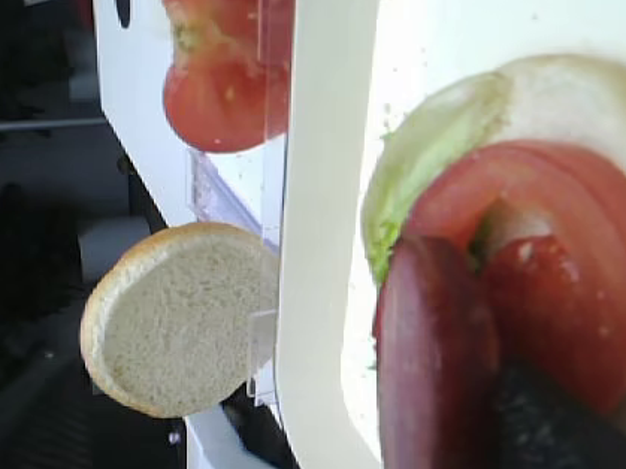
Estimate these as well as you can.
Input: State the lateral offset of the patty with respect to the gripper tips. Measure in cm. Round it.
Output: Right: 2 cm
